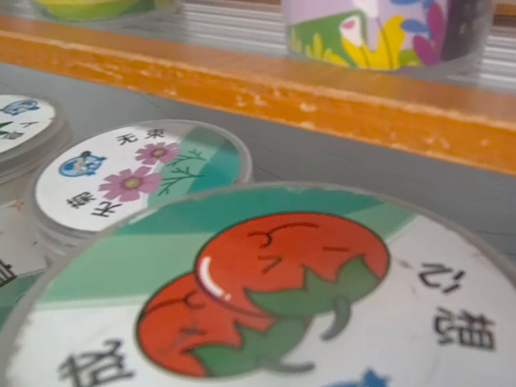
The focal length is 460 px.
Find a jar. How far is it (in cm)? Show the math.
Position in the image: (140, 165)
Edges: (35, 212), (234, 134)
Size in pixels = √((234 - 35)² + (212 - 134)²) = 214 px
Real size ≈ 8.1 cm
Distance = focal length · real size / size in pixels = 460 · 8.1 / 214 = 17.4 cm
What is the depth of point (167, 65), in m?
0.123
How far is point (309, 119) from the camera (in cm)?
10.7
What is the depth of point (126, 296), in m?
0.069
